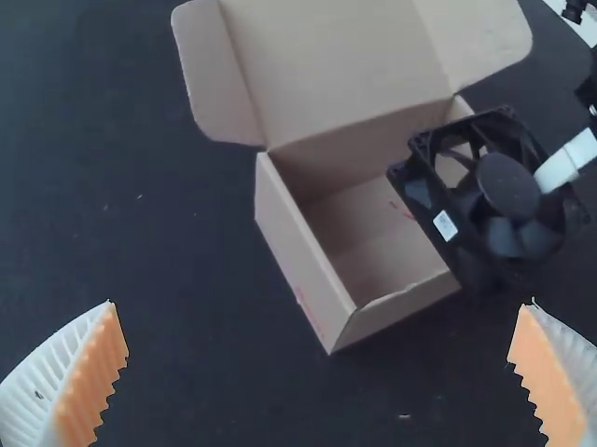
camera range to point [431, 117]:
0.394 meters
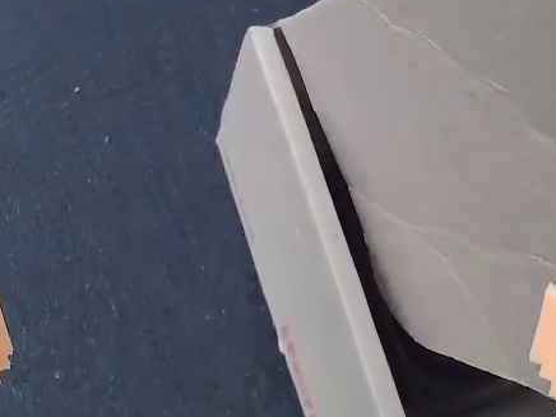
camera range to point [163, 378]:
0.238 meters
